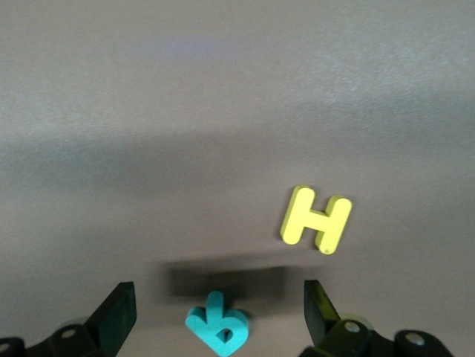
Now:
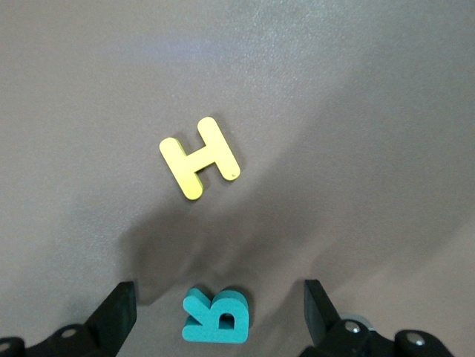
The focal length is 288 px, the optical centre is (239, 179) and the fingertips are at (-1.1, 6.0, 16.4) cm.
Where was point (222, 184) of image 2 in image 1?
[310, 247]
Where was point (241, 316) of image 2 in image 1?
[240, 331]
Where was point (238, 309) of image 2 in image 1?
[238, 325]
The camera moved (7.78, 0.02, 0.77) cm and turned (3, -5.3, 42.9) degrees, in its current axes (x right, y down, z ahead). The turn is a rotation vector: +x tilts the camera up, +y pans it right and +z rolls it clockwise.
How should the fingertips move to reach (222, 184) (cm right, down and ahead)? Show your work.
In image 1: (310, 247)
Lens distortion: small
With the camera's turn undone = (310, 247) rotated by (-3, 5.3, -42.9) degrees = (372, 185)
Disparity in x = 372 - 222 = 150 px
Pixels from centre = 372 - 239 = 133 px
Depth = (focal length * move right - pixels from centre * move ahead) / disparity = (288 * 7.78 - 133 * 0.77) / 150 = (2240.64 - 102.41) / 150 = 2138.23 / 150 = 14.3 cm
Right of the camera = (x - centre x) * depth / focal length = (222 - 239) * 14.3 / 288 = -0.8 cm
Down from the camera = (y - centre y) * depth / focal length = (184 - 179) * 14.3 / 288 = 0.2 cm
Offset = (right, down, depth) - fingertips = (-0.8, 0.2, 14.3) - (-1.1, 6.0, 16.4) = (0.3, -5.8, -2.1) cm
Is that point where the fingertips would close? no
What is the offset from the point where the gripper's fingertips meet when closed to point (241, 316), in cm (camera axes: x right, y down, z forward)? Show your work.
In image 1: (240, 331)
Lens distortion: small
With the camera's turn undone = (240, 331) rotated by (-3, 5.3, -42.9) degrees = (379, 299)
Disparity in x = 379 - 241 = 138 px
Pixels from centre = 379 - 239 = 140 px
Depth = (focal length * move right - pixels from centre * move ahead) / disparity = (288 * 7.78 - 140 * 0.77) / 138 = (2240.64 - 107.8) / 138 = 2132.84 / 138 = 15.5 cm
Right of the camera = (x - centre x) * depth / focal length = (241 - 239) * 15.5 / 288 = 0.1 cm
Down from the camera = (y - centre y) * depth / focal length = (316 - 179) * 15.5 / 288 = 7.4 cm
Offset = (right, down, depth) - fingertips = (0.1, 7.4, 15.5) - (-1.1, 6.0, 16.4) = (1.2, 1.4, -0.9) cm
Is that point where the fingertips would close? maybe
